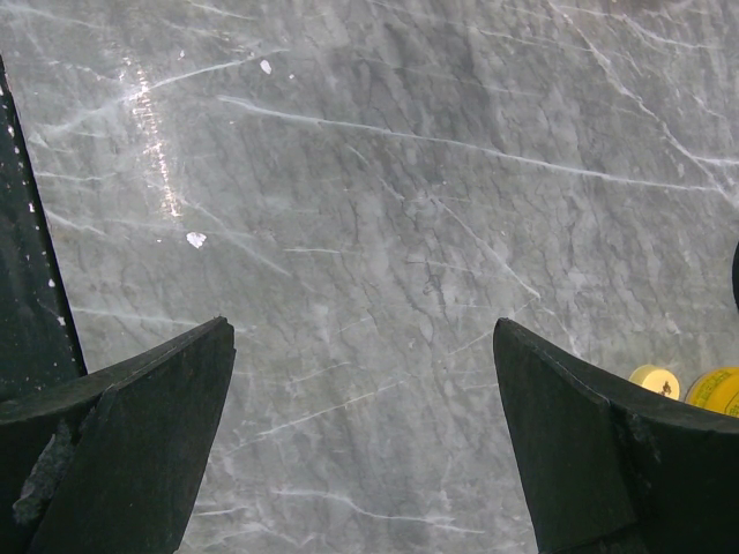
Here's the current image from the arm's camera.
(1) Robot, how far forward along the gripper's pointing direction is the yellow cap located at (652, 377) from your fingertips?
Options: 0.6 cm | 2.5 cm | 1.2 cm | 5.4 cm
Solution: 5.4 cm
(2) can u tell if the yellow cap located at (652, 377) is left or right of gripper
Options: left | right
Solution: right
